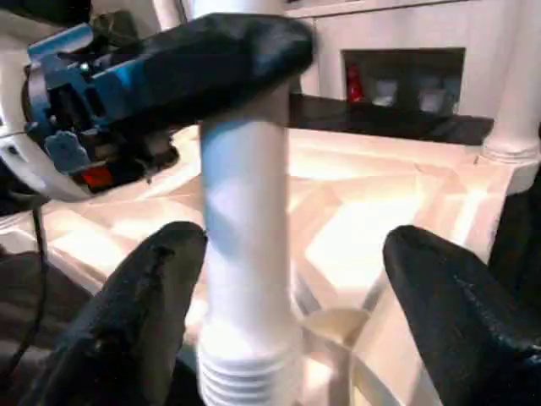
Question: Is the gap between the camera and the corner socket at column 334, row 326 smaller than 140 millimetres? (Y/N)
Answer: N

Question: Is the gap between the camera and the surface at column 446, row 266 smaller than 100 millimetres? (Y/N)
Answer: Y

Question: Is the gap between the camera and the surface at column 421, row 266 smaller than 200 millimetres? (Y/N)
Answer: Y

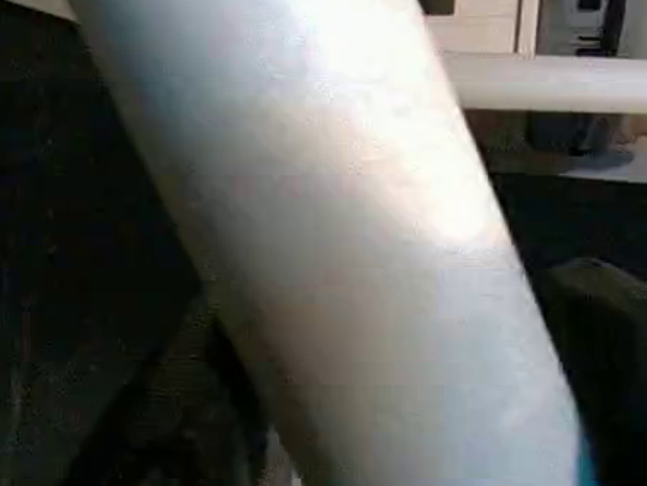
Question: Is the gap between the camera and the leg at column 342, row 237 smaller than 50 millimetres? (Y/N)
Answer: N

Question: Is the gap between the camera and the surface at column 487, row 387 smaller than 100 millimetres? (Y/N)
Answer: Y

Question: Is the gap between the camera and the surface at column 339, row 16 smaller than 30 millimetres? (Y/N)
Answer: N

